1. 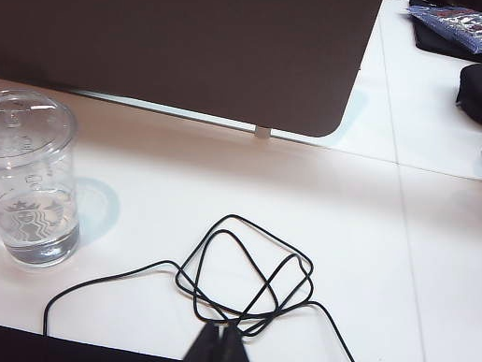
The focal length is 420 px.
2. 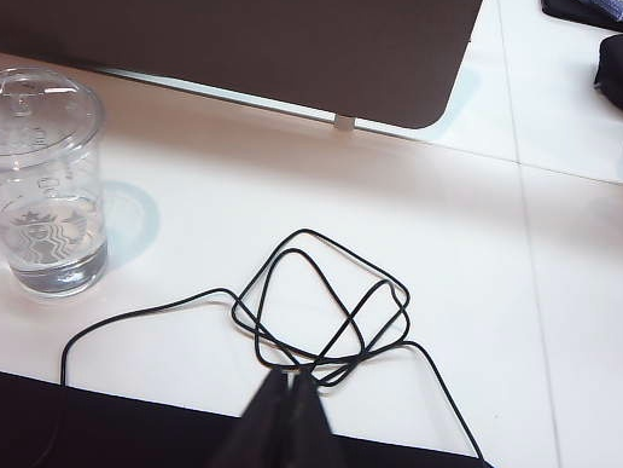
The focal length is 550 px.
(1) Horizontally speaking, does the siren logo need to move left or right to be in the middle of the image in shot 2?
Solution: right
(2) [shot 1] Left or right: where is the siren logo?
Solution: left
